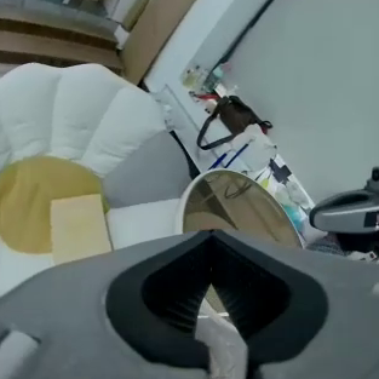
**Point 127,133 vs point 131,3, which is nearer the lens?**
Point 127,133.

**Point 308,4 vs the book at 77,226, which is nearer the lens?**
The book at 77,226.

**Point 377,76 vs point 279,26, which is nearer the lens?**
Point 377,76.

**What's the depth to point 361,175? Roughly is fine.**
28 inches.

**How far does point 293,13 lie from the point of view of this shot? Roughly is fine.**
27 inches.

**Any idea how far point 308,4 is from the book at 77,226? Roughly is fine.**
63 inches.

**What's the 3D distance point 279,26 to point 361,175? Roughly is fine.**
42 inches.

**I want to know how far point 127,133 is from point 131,3. Roughly is fine.**
73 inches.

